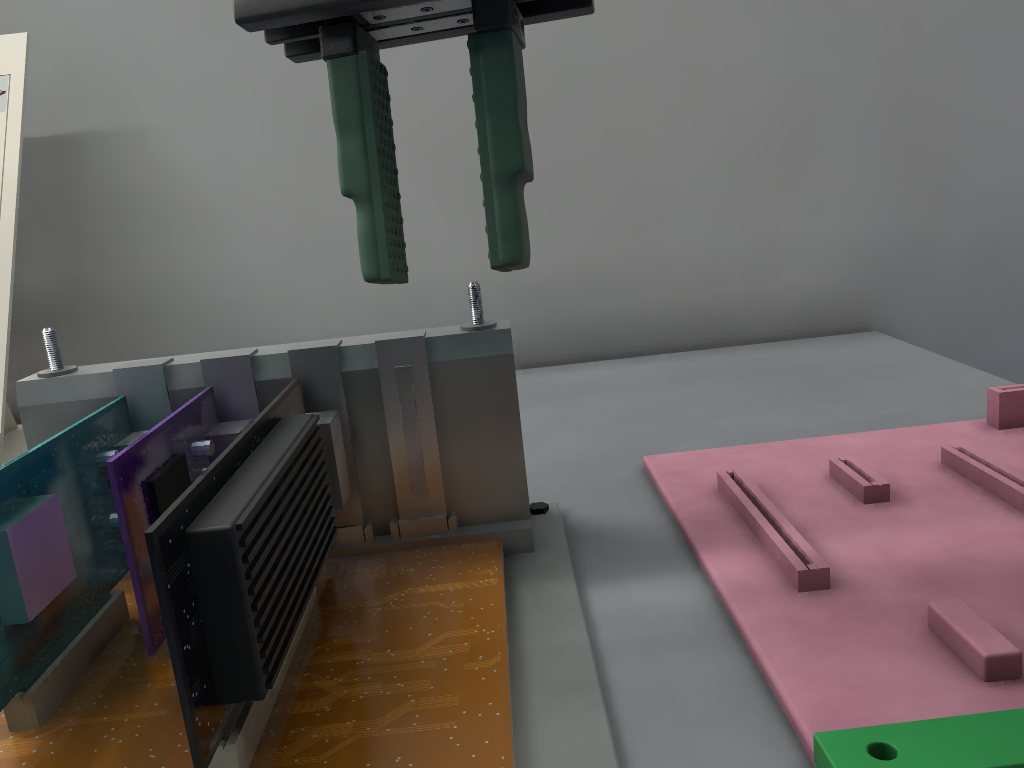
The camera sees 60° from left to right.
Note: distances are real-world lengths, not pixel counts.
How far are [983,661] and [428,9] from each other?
247mm

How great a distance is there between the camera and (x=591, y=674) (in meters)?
0.251

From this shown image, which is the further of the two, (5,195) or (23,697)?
(5,195)

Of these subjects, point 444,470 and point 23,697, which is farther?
point 444,470

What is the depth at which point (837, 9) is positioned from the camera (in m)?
0.638

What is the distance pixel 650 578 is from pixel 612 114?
0.430 metres

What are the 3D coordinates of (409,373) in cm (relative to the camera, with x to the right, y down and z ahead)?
(-3.8, -0.4, 32.6)

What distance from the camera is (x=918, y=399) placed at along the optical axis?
1.619 ft

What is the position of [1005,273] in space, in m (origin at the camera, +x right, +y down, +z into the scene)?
(0.382, -0.086, 0.685)

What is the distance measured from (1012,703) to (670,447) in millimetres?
248

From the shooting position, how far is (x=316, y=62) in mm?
635

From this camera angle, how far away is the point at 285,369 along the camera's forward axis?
0.327m

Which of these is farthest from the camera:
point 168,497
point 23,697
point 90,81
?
point 90,81

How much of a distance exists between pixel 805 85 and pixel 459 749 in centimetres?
58.1

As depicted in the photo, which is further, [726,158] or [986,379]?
[726,158]

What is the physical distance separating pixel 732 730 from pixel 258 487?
0.444 ft

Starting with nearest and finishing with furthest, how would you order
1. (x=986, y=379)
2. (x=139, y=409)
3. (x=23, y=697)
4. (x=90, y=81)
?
(x=23, y=697)
(x=139, y=409)
(x=986, y=379)
(x=90, y=81)

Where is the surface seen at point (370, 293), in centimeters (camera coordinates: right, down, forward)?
(-10.8, -6.9, 67.3)

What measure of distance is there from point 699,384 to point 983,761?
0.402m

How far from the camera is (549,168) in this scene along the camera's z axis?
2.155ft

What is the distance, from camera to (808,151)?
0.660 m

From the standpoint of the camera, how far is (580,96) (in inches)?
25.44

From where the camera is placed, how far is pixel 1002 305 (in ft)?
2.266
